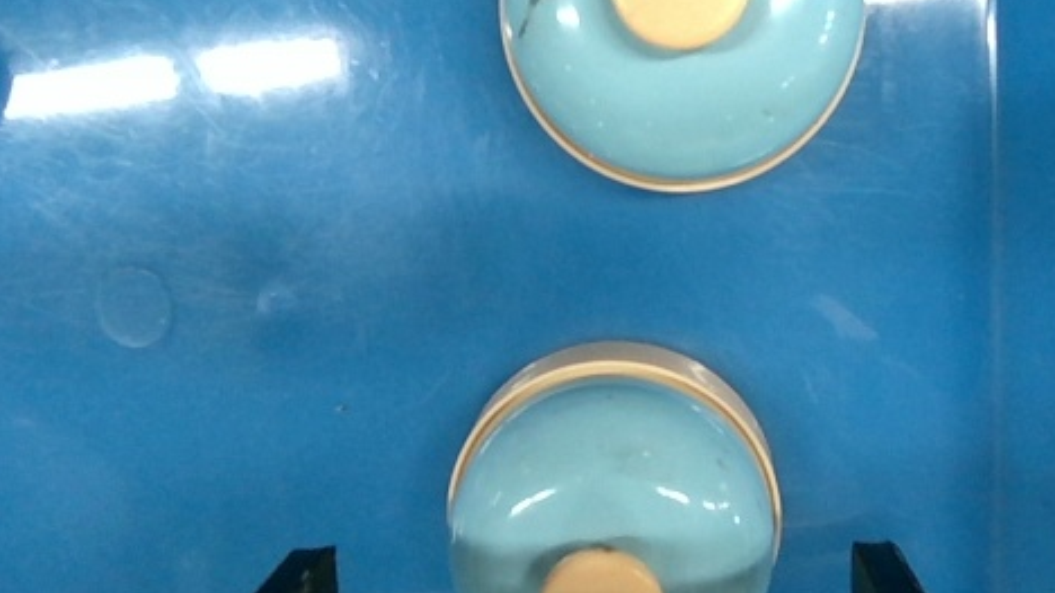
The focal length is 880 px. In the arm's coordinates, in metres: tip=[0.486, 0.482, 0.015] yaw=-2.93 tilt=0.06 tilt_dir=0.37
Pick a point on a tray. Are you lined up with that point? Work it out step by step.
Tray: pixel (264, 226)
Going straight down, the gripper lands at: (595, 560)
Offset right in the picture ≈ -0.065 m
Offset up in the picture ≈ 0.063 m
Picture right, in the arm's axes = (cos(yaw), sin(yaw)) = (cos(-2.93), sin(-2.93)) = (-0.978, -0.210)
Picture up, in the arm's axes = (-sin(yaw), cos(yaw)) = (0.210, -0.978)
Move = offset right × picture right + offset up × picture up = -0.065 × (-0.978, -0.210) + 0.063 × (0.210, -0.978) = (0.077, -0.048) m
Target = tip + move = (0.486, 0.482) + (0.077, -0.048) = (0.563, 0.434) m
Length of the move = √(0.077² + (-0.048)²) = 0.091 m
Lined up (within 0.02 m)? 0.091 ≥ 0.02, so no
